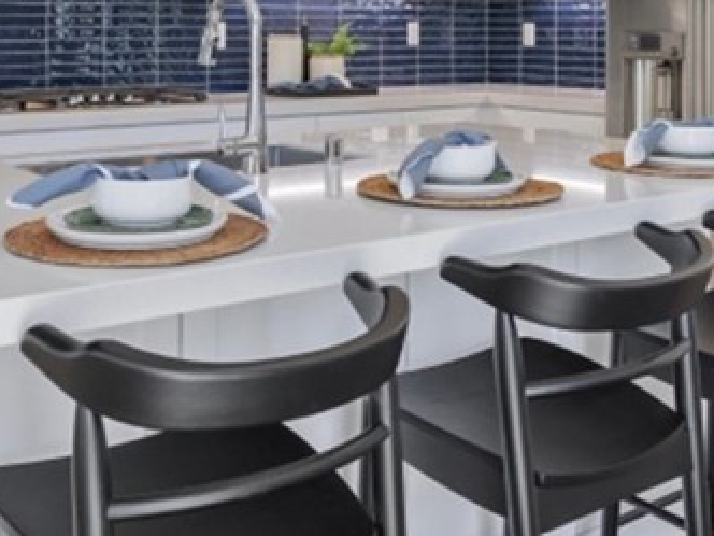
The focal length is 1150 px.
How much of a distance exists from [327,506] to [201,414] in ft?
1.24

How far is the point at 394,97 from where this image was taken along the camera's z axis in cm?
467

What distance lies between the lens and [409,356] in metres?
2.13

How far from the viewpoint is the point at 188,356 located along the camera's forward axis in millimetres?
1790

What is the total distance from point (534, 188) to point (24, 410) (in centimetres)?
91

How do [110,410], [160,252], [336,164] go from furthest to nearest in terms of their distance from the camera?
[336,164]
[160,252]
[110,410]

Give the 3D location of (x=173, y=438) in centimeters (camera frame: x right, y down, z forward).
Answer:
(-26, 23, 164)

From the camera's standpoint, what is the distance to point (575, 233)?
1.84 metres

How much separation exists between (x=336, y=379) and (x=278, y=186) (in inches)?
33.6

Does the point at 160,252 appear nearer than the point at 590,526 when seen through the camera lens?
Yes

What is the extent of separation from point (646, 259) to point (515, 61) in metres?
3.27

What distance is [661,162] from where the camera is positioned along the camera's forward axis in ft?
7.34

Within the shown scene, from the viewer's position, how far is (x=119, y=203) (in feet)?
5.05

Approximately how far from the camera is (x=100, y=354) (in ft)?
3.82

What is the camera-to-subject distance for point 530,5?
215 inches

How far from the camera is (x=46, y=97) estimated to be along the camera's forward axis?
3920 millimetres

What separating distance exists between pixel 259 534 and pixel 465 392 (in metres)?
0.58

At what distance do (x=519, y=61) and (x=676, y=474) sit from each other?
398 cm

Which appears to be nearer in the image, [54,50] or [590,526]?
[590,526]

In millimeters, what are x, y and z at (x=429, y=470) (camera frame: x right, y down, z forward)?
(111, 307, 1821)

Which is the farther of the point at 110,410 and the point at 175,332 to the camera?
the point at 175,332

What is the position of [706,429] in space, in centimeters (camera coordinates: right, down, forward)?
(70, 32, 237)

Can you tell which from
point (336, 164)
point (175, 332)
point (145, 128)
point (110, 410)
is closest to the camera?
point (110, 410)
